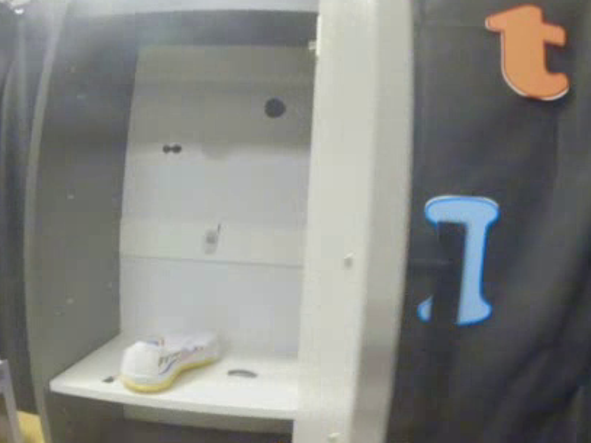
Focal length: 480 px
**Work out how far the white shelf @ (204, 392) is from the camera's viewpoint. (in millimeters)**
Maybe 562 millimeters.

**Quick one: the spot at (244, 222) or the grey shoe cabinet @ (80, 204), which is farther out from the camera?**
The more distant is the spot at (244, 222).

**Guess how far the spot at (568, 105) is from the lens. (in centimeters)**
I'd say 89.3 centimeters.

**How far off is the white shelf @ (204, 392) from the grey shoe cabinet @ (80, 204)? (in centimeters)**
Approximately 34.7 centimeters.

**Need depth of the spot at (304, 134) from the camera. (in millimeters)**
Its depth is about 804 millimeters.

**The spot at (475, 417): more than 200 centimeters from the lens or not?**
no

